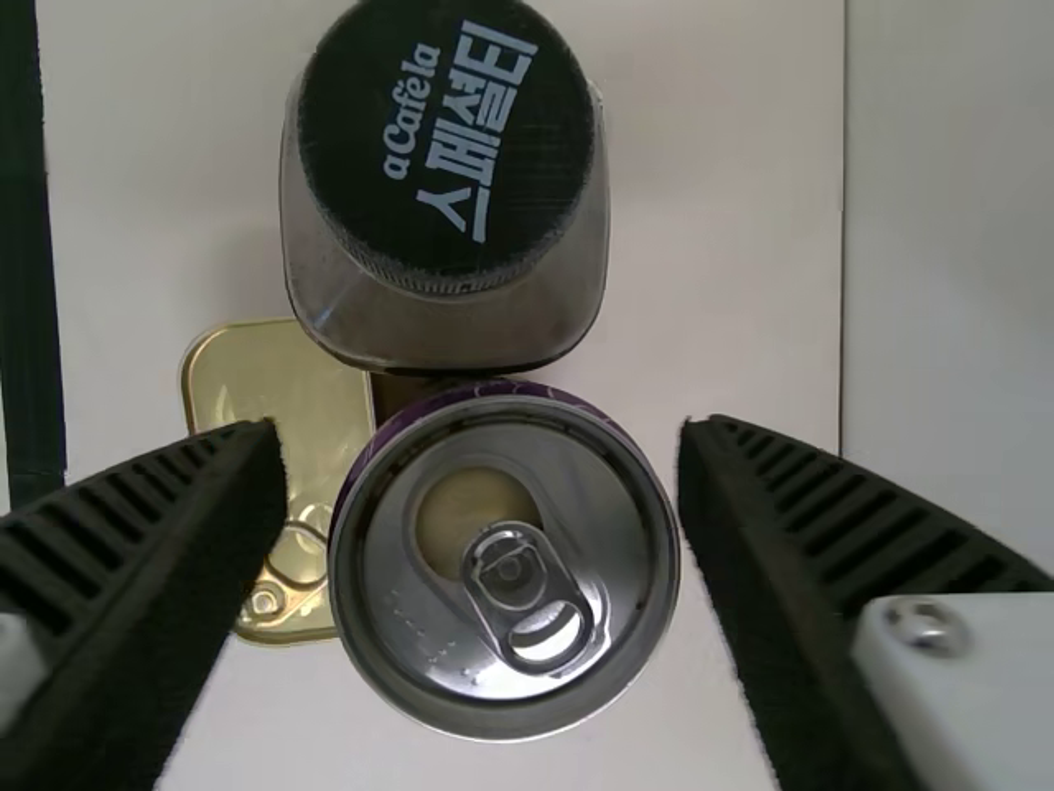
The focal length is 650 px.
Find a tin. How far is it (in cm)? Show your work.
Position in the image: (290, 429)
Edges: (265, 320), (309, 640)
Apparent size = √((309 - 265)² + (640 - 320)²) = 323 px
Actual size ≈ 9.9 cm
Distance from the camera = focal length × actual size / apparent size = 650 × 9.9 / 323 = 19.9 cm
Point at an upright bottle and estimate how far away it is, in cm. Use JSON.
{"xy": [445, 167], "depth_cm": 8.2}
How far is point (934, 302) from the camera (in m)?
0.220
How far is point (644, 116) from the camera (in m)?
0.249
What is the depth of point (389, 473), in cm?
10.1
